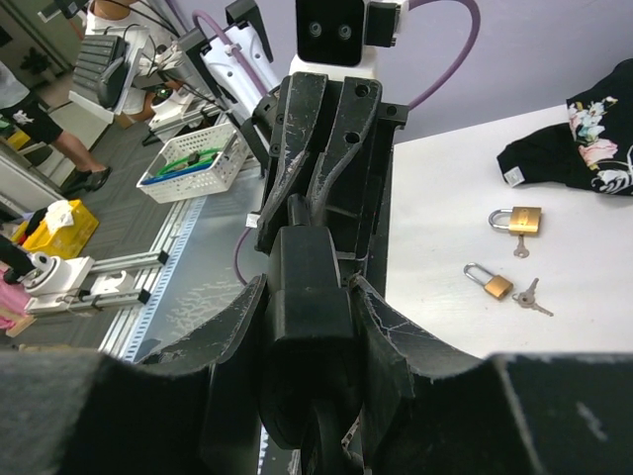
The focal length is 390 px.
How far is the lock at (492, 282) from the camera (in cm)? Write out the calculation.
Actual size ≈ 7.5 cm
Edges: (466, 265), (508, 293)
Apparent size = √((508 − 466)² + (293 − 265)²) = 50 px
Distance = focal length × actual size ÷ apparent size = 390 × 7.5 ÷ 50 = 58.5 cm
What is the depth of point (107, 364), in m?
0.035
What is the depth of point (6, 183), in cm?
316.9
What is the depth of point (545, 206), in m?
0.594
